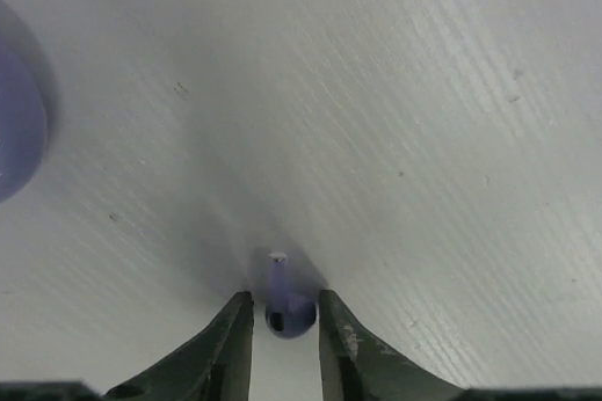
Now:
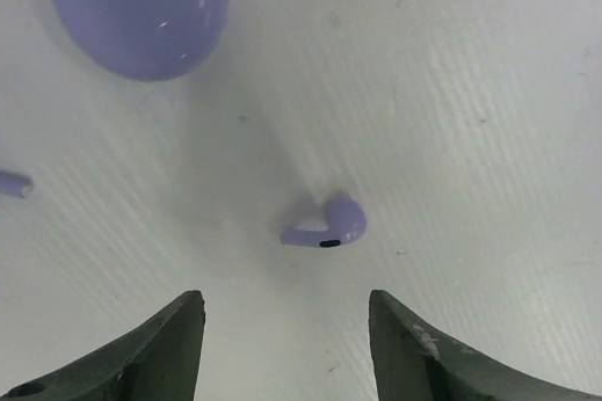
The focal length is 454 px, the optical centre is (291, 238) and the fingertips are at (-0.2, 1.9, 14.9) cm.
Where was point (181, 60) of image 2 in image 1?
[3, 179]
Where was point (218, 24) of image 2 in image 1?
[29, 137]
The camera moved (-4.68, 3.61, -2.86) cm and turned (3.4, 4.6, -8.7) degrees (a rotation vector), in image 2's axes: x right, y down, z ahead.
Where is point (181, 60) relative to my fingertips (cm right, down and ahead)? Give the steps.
Match in image 1: (3, 179)
Lens distortion: small
Without the rotation = (3, 179) rotated by (-3.4, -4.6, 8.7) degrees = (-37, 156)
Disparity in x = -37 - 181 = -218 px
Pixels from centre = -37 - 291 = -328 px
Depth = (focal length * move right - pixels from centre * move ahead) / disparity = (454 * (-4.68) - (-328) * (-2.86)) / (-218) = (-2124.72 - 938.08) / (-218) = -3062.8 / (-218) = 14.0 cm
Right of the camera = (x - centre x) * depth / focal length = (181 - 291) * 14.0 / 454 = -3.4 cm
Down from the camera = (y - centre y) * depth / focal length = (60 - 238) * 14.0 / 454 = -5.5 cm
Offset = (right, down, depth) - fingertips = (-3.4, -5.5, 14.0) - (-0.2, 1.9, 14.9) = (-3.2, -7.4, -0.9) cm
Between the fingers? no
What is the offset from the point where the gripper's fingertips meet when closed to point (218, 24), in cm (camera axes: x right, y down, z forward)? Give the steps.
Match in image 1: (29, 137)
Lens distortion: small
Without the rotation = (29, 137) rotated by (-3.4, -4.6, 8.7) degrees = (0, 118)
Disparity in x = 0 - 218 = -218 px
Pixels from centre = 0 - 291 = -291 px
Depth = (focal length * move right - pixels from centre * move ahead) / disparity = (454 * (-4.68) - (-291) * (-2.86)) / (-218) = (-2124.72 - 832.26) / (-218) = -2956.98 / (-218) = 13.6 cm
Right of the camera = (x - centre x) * depth / focal length = (218 - 291) * 13.6 / 454 = -2.2 cm
Down from the camera = (y - centre y) * depth / focal length = (24 - 238) * 13.6 / 454 = -6.4 cm
Offset = (right, down, depth) - fingertips = (-2.2, -6.4, 13.6) - (-0.2, 1.9, 14.9) = (-2.0, -8.3, -1.3) cm
Between the fingers? no
